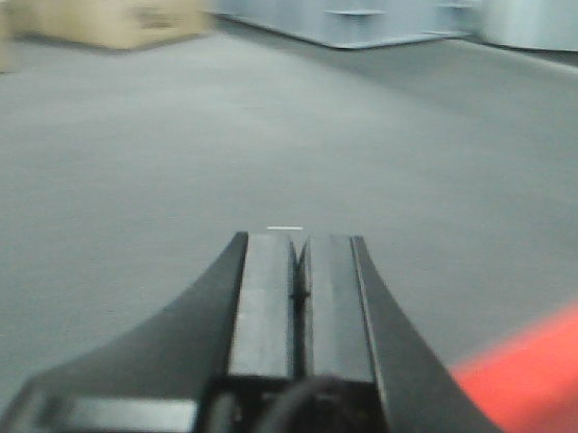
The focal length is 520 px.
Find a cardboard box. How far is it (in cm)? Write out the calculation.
Position in the image: (124, 13)
Opposite edges: (27, 14), (209, 14)
Apparent span = 209 − 27 = 182 px
Physical span ≈ 32.1 cm
Depth = focal length × physical span / apparent span = 520 × 32.1 / 182 = 91.7 cm
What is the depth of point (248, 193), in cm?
42.0
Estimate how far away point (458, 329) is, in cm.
28.7
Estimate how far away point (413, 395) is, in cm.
6.8
